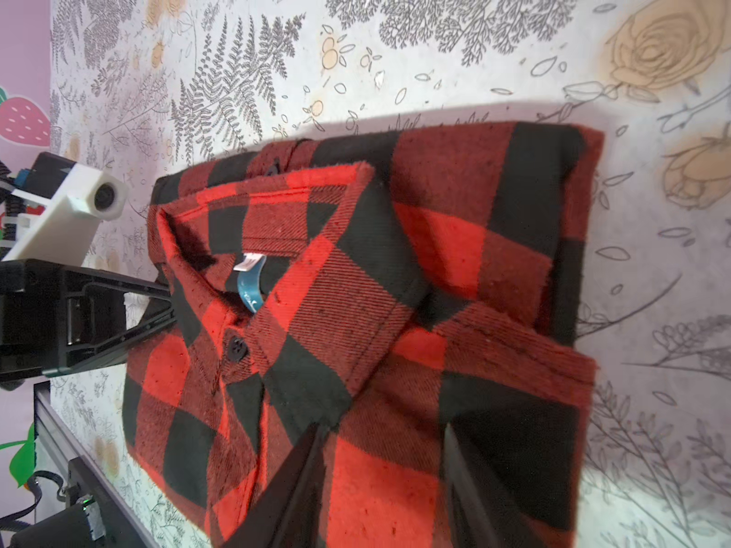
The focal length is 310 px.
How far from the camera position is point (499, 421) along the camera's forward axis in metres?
0.089

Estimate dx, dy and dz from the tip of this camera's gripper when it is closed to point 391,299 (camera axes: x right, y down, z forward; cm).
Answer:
(0.5, -4.0, 1.2)

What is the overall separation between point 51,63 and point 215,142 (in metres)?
0.456

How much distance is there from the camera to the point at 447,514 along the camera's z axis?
3.58 inches

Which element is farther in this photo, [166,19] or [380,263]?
[166,19]

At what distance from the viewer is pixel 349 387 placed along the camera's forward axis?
0.112 metres

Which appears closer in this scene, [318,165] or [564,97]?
[564,97]

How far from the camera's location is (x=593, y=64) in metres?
0.099

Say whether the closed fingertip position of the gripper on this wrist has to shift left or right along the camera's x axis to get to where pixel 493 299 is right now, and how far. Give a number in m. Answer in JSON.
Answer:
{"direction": "right", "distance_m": 0.039}

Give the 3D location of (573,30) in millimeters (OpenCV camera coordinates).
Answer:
(73, -80, 102)

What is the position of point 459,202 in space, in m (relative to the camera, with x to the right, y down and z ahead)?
(0.034, -0.024, 0.107)

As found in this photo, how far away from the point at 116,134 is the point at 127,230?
97mm

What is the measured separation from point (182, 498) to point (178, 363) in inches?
2.85

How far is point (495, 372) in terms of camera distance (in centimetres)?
9.2

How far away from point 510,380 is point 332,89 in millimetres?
156

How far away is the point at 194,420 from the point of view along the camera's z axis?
18.3cm

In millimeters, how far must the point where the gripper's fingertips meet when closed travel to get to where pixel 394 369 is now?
22

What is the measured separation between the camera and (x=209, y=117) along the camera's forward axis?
235 mm

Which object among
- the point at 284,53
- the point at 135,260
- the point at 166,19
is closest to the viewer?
the point at 284,53

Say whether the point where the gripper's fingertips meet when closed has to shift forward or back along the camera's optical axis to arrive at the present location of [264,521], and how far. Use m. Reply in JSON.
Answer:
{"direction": "back", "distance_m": 0.033}

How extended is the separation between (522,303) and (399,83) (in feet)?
0.356

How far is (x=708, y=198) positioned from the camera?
84 millimetres

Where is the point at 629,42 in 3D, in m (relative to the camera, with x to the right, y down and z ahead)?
(0.086, -0.070, 0.093)

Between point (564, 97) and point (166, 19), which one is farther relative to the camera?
point (166, 19)

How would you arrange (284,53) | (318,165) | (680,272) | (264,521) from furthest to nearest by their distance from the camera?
1. (284,53)
2. (318,165)
3. (680,272)
4. (264,521)

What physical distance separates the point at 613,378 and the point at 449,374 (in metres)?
0.057

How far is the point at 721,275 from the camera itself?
83 mm
